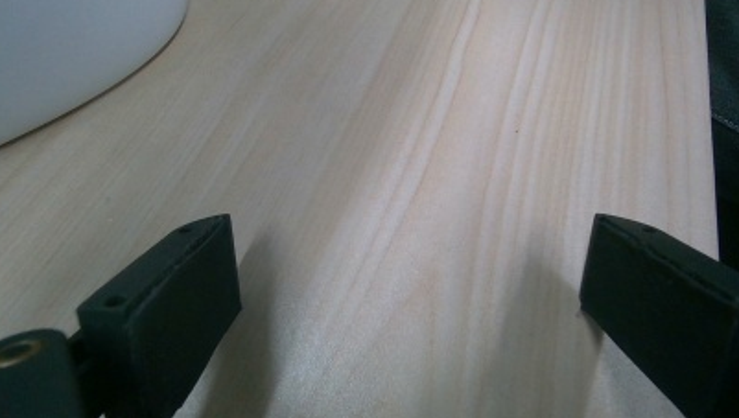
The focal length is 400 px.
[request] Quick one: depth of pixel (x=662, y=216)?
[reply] 11.3 centimeters
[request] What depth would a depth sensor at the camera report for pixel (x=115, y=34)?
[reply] 12.6 centimeters
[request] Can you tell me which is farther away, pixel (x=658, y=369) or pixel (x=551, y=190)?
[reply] pixel (x=551, y=190)
